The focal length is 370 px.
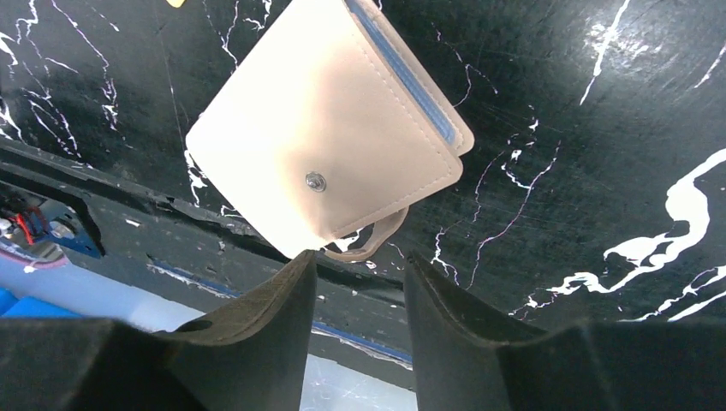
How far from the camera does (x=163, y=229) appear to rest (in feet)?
0.874

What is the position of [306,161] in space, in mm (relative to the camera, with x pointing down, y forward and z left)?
(-18, 138, 21)

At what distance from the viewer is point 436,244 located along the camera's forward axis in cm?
18.8

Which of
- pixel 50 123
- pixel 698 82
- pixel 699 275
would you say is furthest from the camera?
pixel 50 123

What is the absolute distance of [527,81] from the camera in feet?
0.400

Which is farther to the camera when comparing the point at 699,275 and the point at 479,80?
the point at 699,275

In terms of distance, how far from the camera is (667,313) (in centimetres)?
17.5

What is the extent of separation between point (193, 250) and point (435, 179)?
21.8cm

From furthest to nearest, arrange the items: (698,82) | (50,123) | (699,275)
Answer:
(50,123) > (699,275) > (698,82)

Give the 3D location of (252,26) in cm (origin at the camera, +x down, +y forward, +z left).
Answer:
(-6.8, 13.6, 4.1)

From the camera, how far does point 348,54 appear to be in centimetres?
10.9

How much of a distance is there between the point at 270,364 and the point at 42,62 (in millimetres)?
201

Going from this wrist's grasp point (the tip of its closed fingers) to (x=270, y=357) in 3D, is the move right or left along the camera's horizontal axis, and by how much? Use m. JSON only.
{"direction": "left", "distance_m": 0.017}

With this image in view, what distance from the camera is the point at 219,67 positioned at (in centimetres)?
15.2

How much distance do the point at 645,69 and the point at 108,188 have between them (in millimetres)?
298

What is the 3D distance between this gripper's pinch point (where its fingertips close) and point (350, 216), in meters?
0.018

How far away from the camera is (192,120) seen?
0.177m

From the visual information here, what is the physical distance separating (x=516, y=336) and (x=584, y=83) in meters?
0.093

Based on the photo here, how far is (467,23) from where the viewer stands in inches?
4.53

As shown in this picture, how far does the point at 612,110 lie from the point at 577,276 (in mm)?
87

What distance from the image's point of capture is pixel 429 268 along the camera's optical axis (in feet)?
0.394

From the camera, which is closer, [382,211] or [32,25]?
[382,211]

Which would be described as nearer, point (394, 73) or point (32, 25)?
point (394, 73)

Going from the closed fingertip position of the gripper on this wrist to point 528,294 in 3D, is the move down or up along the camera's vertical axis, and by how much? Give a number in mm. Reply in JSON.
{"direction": "down", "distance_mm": 26}

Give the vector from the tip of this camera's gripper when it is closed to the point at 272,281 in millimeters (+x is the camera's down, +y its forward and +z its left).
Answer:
(2, -41, 25)

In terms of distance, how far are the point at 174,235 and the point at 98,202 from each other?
0.061 metres

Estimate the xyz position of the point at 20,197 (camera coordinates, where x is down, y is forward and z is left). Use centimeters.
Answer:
(-0.9, 27.9, 26.1)
